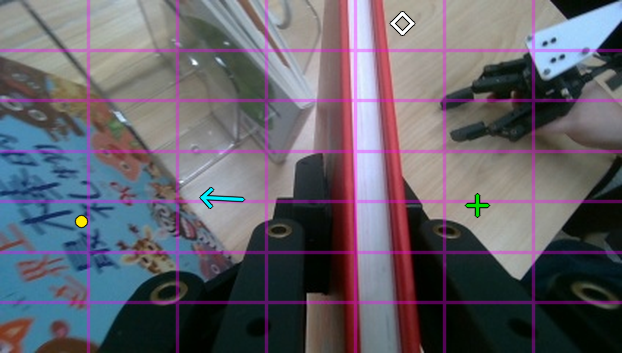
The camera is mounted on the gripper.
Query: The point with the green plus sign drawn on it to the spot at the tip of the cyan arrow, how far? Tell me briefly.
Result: 334 mm or so.
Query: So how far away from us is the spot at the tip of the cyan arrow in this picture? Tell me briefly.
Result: 332 mm or so.
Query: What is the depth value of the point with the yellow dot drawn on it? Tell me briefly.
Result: Estimated at 182 mm.
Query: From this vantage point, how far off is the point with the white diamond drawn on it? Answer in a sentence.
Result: The camera is 455 mm from the point with the white diamond drawn on it.
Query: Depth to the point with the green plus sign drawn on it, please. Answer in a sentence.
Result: Its depth is about 405 mm.
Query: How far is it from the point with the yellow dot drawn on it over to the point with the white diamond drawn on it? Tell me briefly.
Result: 451 mm or so.
